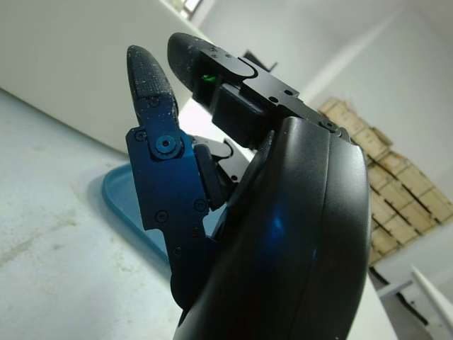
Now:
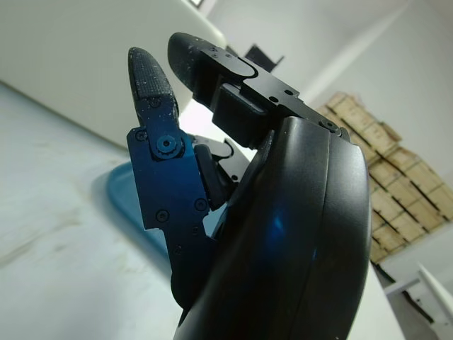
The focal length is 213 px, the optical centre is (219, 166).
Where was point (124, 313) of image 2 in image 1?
[120, 310]
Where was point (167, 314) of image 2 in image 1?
[162, 311]
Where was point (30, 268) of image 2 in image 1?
[27, 267]
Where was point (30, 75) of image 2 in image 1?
[28, 80]
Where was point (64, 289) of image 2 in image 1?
[61, 287]
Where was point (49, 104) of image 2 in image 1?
[46, 108]
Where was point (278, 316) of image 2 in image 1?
on the gripper
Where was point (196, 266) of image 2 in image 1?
on the gripper
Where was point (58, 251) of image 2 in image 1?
[55, 251]
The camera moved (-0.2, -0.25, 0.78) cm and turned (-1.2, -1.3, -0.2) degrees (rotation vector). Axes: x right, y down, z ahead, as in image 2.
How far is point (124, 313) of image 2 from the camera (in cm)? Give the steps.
Same point in image 1: (120, 310)
Lens distortion: small
With the camera's turn undone = (120, 310) rotated by (1.2, 1.3, 0.2) degrees = (127, 302)
Shift in y = 302 - 313 = -11 px
Pixels from centre = 302 - 166 = 136 px
Depth = (focal length × move down - pixels from centre × move ahead) / shift = (213 × (-0.25) - 136 × 0.78) / (-11) = (-53.25 - 106.08) / (-11) = -159.33 / (-11) = 14.5 cm
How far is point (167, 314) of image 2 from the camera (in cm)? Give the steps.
Same point in image 1: (162, 311)
Lens distortion: small
With the camera's turn undone = (162, 311) rotated by (1.2, 1.3, 0.2) degrees = (167, 304)
Shift in y = 304 - 314 = -10 px
Pixels from centre = 304 - 166 = 138 px
Depth = (focal length × move down - pixels from centre × move ahead) / shift = (213 × (-0.25) - 138 × 0.78) / (-10) = (-53.25 - 107.64) / (-10) = -160.89 / (-10) = 16.1 cm
